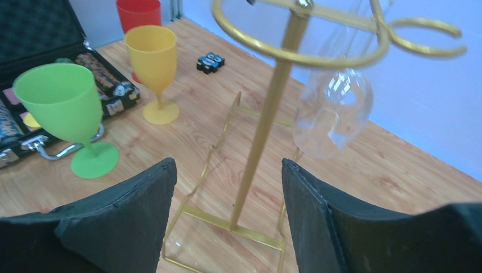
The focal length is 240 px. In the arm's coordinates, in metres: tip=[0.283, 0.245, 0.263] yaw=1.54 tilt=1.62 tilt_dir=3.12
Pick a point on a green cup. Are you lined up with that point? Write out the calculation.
Green cup: pixel (54, 88)
Spot straight below the gripper: (211, 271)
Offset right in the picture ≈ -0.234 m
Offset up in the picture ≈ 0.180 m
Picture right, in the arm's axes = (cos(yaw), sin(yaw)) = (cos(1.54), sin(1.54)) = (0.031, 1.000)
Picture up, in the arm's axes = (-sin(yaw), cos(yaw)) = (-1.000, 0.031)
Move = offset right × picture right + offset up × picture up = -0.234 × (0.031, 1.000) + 0.180 × (-1.000, 0.031) = (-0.187, -0.228) m
Goal = tip + move = (0.283, 0.245) + (-0.187, -0.228) = (0.096, 0.017) m
Distance to move = √((-0.187)² + (-0.228)²) = 0.295 m
Lined up (within 0.02 m)? 0.295 ≥ 0.02, so no
